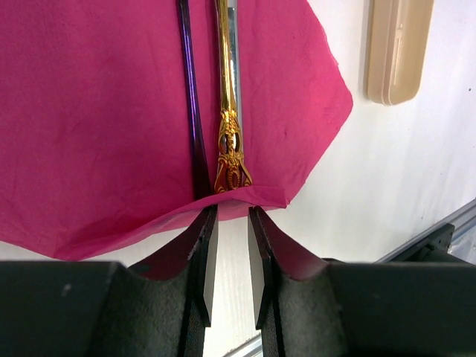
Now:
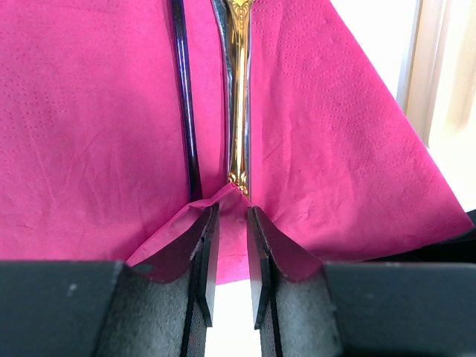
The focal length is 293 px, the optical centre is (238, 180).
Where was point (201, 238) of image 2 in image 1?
on the gripper
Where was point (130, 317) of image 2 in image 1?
on the gripper
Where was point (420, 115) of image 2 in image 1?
[380, 75]
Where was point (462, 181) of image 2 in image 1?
[418, 148]
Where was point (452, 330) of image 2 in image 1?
on the gripper
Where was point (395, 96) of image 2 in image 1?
[358, 58]
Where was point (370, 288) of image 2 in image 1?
on the gripper
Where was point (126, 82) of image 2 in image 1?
[131, 10]
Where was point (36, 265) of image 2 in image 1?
on the gripper
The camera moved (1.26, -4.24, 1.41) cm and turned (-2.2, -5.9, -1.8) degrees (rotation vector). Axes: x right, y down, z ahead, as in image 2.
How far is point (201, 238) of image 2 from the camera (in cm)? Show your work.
Match in image 1: it moves with the camera, so can't triangulate
Depth by eye ≈ 10.2 cm
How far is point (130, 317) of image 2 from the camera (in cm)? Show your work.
Match in image 1: it moves with the camera, so can't triangulate
Depth by eye ≈ 3.7 cm
